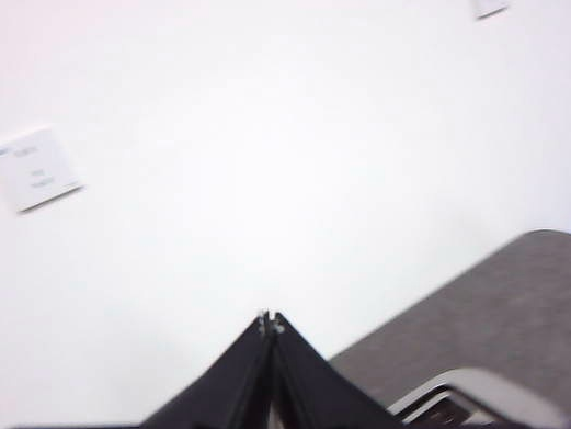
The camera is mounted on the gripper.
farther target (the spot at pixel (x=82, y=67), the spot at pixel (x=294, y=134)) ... the spot at pixel (x=294, y=134)
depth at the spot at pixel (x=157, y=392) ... 777 mm
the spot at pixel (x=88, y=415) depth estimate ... 734 mm
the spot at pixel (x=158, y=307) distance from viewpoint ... 755 mm
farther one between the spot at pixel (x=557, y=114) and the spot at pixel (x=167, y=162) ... the spot at pixel (x=557, y=114)
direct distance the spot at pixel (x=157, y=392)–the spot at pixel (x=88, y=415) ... 104 mm
